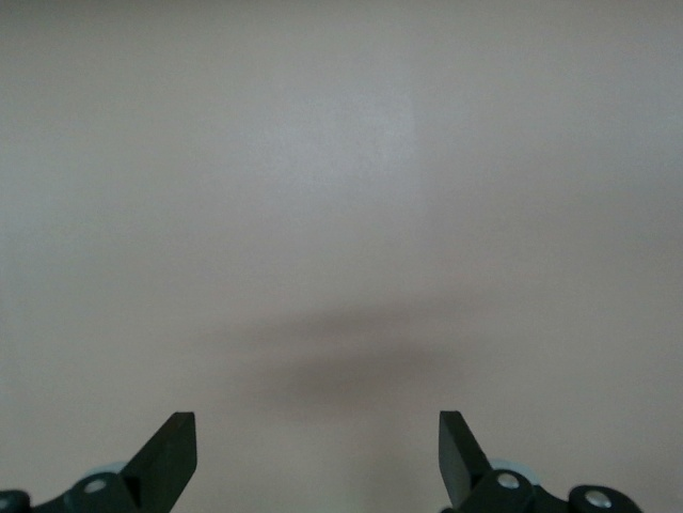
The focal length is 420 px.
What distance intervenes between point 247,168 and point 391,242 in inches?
8.99

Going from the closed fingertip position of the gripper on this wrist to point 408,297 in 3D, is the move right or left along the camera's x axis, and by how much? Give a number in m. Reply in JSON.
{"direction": "right", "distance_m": 0.102}

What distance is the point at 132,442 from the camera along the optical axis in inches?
24.81

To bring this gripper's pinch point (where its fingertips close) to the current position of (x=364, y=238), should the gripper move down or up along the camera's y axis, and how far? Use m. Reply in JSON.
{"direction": "up", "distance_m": 0.094}

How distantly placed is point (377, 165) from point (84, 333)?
49.7 centimetres

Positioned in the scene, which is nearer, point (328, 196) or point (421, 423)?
point (328, 196)

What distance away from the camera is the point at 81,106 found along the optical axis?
1.875 ft

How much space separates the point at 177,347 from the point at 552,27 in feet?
2.279

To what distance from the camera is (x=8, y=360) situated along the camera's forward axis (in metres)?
0.616

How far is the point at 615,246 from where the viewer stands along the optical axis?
59.2 cm

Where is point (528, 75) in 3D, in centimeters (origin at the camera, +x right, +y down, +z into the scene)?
(25.3, -25.5, 56.4)

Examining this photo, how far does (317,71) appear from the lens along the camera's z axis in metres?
0.564

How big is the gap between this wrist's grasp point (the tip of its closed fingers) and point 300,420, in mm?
498

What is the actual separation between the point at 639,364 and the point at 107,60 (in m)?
0.882

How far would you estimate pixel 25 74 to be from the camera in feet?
1.858

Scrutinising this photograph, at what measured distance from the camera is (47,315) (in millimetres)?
608

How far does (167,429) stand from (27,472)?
2.340 ft

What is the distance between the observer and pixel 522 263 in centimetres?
59.5

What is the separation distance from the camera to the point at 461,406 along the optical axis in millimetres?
621

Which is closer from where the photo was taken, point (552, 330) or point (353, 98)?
point (353, 98)

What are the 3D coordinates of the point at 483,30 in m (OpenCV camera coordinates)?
(0.189, -0.313, 0.557)

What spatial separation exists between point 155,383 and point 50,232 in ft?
0.874

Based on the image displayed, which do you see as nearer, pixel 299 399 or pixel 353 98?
pixel 353 98

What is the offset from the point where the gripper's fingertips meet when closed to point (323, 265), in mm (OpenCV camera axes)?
(-20, -56, 433)

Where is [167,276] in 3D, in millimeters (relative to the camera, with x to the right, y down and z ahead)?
(-259, 22, 600)
